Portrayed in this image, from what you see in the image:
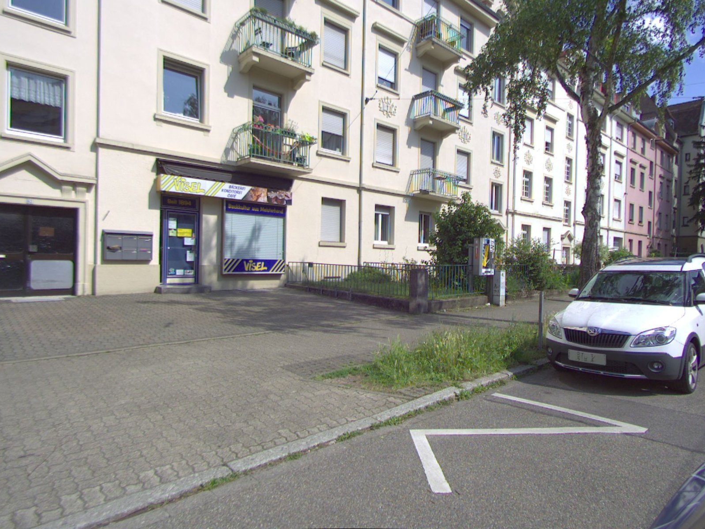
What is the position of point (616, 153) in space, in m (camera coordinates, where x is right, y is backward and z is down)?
(22.16, -36.57, -8.99)

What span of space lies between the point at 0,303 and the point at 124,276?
2746 mm

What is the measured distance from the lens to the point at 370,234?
1784 centimetres

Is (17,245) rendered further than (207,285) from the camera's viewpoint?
No

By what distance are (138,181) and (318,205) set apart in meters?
6.18

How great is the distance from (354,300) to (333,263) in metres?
4.39

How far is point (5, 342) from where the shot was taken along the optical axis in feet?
20.7

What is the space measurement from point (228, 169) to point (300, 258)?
3.91 metres

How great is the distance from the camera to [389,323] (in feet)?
30.4

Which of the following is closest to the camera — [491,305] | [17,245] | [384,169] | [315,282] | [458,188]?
[17,245]

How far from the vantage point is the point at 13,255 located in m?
10.5

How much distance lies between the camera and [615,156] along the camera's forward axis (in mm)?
36534

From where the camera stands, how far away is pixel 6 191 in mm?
10164

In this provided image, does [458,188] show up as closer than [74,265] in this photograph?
No

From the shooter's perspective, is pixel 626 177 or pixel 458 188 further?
pixel 626 177

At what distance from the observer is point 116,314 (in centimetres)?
898

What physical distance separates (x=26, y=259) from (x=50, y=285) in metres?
0.79

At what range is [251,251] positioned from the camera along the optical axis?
14119 mm

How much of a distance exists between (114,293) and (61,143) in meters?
3.80

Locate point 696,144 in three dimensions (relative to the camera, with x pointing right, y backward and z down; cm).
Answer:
(4026, -5091, -1350)

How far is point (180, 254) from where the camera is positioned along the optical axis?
12982 millimetres

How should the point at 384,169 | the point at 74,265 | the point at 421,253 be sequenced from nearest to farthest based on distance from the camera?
the point at 74,265, the point at 384,169, the point at 421,253

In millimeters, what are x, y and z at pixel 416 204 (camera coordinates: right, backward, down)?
(2883, -19654, -2590)
